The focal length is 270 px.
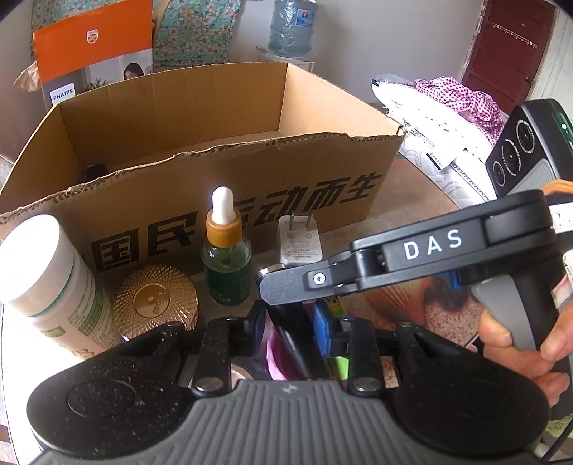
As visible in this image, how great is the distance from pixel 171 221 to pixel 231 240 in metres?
0.043

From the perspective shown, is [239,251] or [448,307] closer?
[239,251]

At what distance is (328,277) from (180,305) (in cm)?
9.0

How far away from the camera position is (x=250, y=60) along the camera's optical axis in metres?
1.434

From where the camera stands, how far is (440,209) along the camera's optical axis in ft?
1.095

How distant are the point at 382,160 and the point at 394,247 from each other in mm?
146

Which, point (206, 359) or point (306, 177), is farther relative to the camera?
point (306, 177)

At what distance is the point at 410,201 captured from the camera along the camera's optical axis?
330 millimetres

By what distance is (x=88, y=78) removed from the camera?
60.8 cm

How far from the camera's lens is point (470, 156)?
0.424 meters

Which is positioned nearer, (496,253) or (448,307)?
(496,253)

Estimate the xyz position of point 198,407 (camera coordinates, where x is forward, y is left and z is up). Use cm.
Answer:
(5.1, 2.1, -3.8)

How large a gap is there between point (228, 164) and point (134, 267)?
0.102 metres

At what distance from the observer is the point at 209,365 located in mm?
67

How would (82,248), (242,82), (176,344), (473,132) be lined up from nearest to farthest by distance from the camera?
(176,344) < (82,248) < (242,82) < (473,132)

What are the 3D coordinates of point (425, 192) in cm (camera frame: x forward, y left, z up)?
(35.3, -20.3, 7.7)

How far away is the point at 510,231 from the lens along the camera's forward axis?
6.6cm

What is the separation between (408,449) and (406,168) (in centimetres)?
42.3

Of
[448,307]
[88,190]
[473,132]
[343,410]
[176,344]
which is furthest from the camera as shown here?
[473,132]

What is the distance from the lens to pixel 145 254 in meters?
0.167

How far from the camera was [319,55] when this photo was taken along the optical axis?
157.1 centimetres

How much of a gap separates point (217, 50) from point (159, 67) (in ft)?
1.212

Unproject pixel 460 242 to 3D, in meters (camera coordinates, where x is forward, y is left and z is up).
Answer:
(0.076, -0.057, 0.001)
